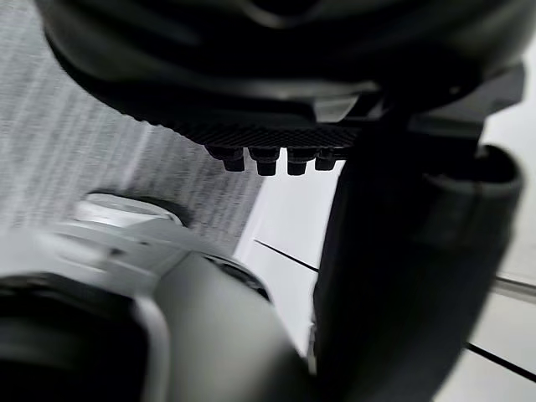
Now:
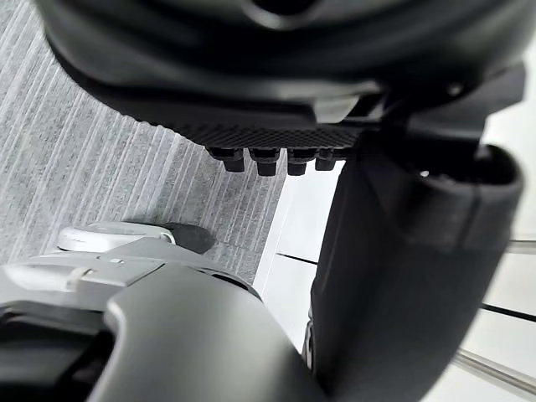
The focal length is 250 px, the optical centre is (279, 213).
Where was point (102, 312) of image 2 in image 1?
on the gripper
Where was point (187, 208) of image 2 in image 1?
[164, 182]
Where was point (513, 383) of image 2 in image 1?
out of view
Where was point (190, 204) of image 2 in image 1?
[167, 179]
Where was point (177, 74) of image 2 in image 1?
on the gripper
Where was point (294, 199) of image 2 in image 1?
[277, 186]
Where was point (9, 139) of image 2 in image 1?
out of view
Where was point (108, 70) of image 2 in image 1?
on the gripper
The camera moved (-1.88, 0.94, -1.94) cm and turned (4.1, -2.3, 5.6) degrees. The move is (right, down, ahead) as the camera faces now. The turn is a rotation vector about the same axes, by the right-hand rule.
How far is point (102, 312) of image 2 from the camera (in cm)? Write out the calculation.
Same point in image 1: it moves with the camera, so can't triangulate
Depth: about 6.9 cm
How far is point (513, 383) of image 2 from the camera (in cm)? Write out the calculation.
Same point in image 1: out of view, so can't triangulate
Depth: about 13.0 cm
